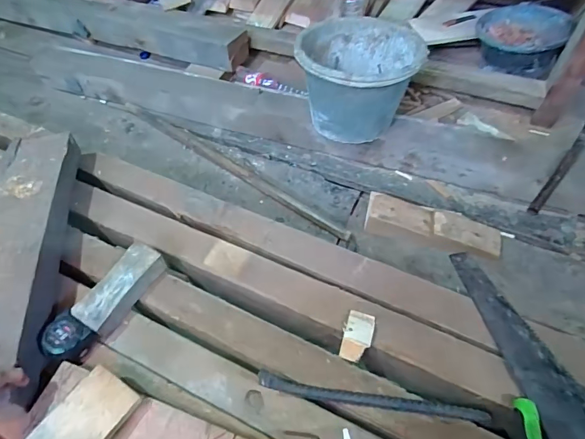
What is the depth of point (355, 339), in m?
0.639
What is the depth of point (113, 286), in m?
0.675
